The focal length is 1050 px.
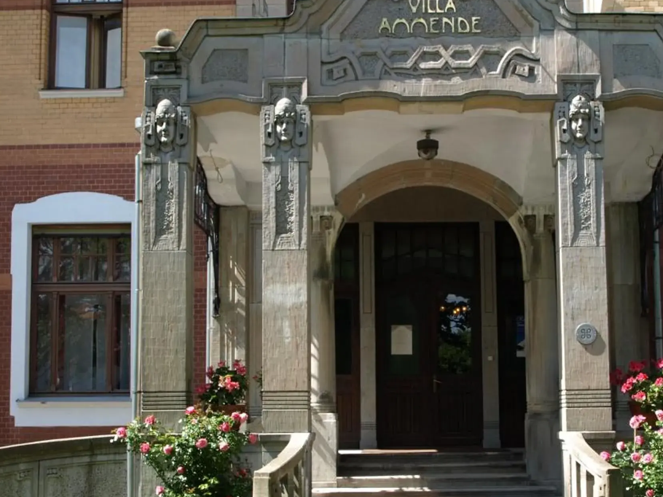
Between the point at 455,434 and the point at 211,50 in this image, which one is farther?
the point at 455,434

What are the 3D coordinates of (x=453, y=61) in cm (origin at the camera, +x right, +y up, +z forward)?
(110, 169, 955)

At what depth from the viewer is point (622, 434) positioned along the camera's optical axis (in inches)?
431

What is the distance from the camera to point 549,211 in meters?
12.3

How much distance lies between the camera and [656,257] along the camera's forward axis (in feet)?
37.2

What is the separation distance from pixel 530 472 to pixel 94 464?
198 inches

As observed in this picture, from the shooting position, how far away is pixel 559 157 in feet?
30.8

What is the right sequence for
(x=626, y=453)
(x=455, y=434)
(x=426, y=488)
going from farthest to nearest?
(x=455, y=434), (x=426, y=488), (x=626, y=453)

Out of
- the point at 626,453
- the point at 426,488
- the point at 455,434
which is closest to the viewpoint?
the point at 626,453

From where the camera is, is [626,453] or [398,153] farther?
[398,153]

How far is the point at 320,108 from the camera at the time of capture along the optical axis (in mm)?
9619

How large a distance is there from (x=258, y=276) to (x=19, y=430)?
3.49m

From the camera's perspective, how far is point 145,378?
932 cm

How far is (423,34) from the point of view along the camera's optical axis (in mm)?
9611

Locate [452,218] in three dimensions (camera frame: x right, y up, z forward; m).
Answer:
(1.72, 0.43, 14.84)

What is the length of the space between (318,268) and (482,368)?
319cm

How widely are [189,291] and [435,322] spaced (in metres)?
6.06

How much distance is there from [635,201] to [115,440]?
6.29 metres

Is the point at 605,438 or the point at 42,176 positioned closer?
the point at 605,438

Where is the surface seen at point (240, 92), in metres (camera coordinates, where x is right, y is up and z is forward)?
(-0.82, 1.41, 9.62)

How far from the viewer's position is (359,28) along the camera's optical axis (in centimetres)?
964

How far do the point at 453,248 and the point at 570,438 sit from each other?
6.29m

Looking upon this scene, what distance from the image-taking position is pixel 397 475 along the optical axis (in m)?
12.0
